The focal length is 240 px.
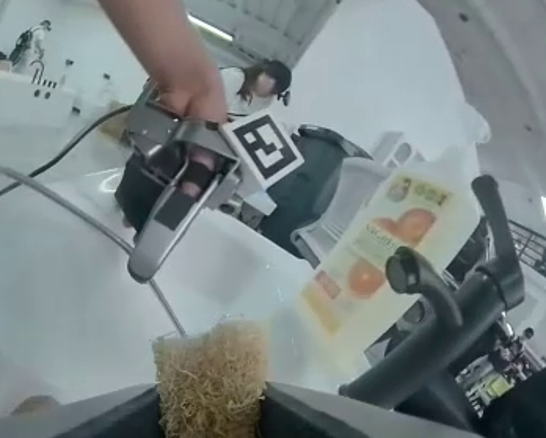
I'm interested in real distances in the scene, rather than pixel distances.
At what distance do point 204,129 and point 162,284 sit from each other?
0.761 feet

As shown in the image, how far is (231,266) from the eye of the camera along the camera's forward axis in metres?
0.389

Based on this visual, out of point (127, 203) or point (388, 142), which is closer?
point (127, 203)

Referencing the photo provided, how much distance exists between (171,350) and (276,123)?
0.220 m

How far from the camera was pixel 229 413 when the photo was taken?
0.215ft

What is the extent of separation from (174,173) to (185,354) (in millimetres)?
195

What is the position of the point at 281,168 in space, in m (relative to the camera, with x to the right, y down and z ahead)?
(0.008, -0.046, 0.222)

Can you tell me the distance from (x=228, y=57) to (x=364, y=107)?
3.320m

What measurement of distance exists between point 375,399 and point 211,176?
0.232m

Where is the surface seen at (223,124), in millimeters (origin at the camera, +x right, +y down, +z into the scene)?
(-39, -81, 199)

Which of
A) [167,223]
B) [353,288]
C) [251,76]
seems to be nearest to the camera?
[167,223]

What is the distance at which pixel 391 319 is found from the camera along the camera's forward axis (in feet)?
0.745

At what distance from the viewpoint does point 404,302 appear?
226 mm

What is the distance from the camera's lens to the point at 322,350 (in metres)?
0.227

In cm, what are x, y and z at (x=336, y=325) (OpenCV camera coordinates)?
(6.8, 10.4, 22.8)

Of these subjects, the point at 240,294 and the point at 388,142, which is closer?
the point at 240,294

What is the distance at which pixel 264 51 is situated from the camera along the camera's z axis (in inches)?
165.66

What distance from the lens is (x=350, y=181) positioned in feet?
4.054

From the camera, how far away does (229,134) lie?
0.199m

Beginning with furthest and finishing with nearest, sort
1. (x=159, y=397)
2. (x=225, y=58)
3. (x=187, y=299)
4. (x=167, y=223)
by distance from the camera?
(x=225, y=58)
(x=187, y=299)
(x=167, y=223)
(x=159, y=397)

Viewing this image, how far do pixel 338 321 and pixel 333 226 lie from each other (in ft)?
3.560

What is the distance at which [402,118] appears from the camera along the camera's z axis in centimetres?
285.4

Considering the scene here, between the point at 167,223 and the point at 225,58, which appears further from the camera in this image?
the point at 225,58
